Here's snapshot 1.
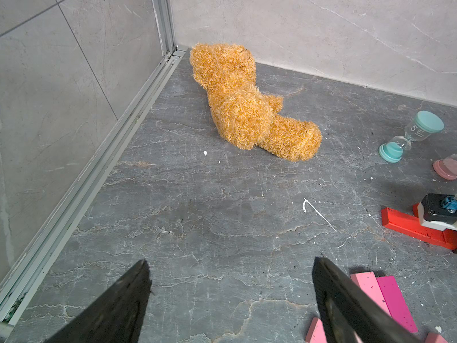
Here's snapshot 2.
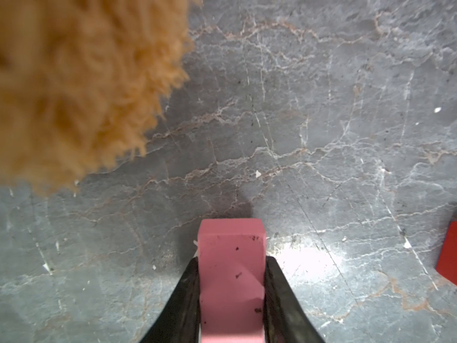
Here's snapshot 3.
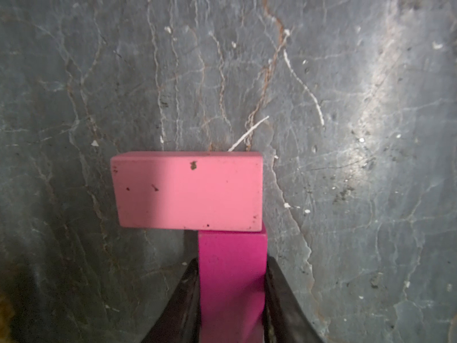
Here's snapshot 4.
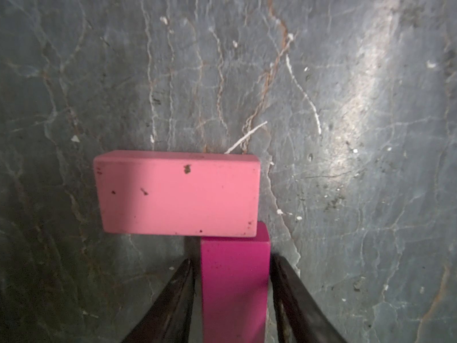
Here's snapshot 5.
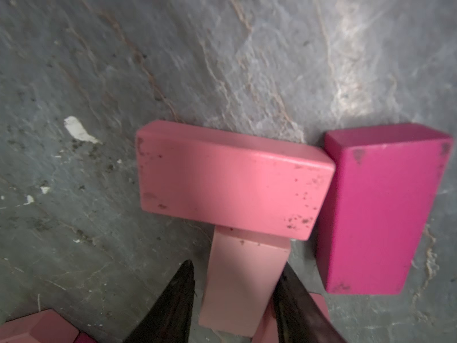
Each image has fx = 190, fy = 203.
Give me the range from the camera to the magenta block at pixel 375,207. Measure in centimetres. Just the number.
5.9
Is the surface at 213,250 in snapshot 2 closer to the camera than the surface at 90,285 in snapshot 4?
yes
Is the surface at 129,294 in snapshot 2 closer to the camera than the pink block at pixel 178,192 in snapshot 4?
no
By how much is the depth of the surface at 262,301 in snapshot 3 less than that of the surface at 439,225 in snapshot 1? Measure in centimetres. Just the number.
18.8
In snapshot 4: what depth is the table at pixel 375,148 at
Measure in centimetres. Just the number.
8.1
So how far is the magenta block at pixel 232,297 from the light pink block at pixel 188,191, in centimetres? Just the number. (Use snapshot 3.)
4.2
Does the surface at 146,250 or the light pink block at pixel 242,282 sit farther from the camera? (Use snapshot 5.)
surface at 146,250
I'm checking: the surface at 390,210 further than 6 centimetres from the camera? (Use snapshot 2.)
yes
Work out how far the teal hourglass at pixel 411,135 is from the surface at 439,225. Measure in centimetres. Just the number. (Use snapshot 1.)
16.1
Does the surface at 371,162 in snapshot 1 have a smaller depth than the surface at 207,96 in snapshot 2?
no
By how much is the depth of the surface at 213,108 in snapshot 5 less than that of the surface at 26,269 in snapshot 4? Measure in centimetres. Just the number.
3.4
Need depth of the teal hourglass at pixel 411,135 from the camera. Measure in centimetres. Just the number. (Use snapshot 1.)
34.1
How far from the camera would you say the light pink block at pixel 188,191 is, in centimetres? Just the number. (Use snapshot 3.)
7.2
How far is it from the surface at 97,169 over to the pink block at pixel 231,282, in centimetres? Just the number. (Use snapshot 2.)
7.7
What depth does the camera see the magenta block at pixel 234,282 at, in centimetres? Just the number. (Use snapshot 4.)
8.1
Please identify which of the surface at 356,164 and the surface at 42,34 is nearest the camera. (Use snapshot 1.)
surface at 42,34
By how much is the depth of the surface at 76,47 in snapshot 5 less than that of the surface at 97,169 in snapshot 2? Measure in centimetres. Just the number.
2.8
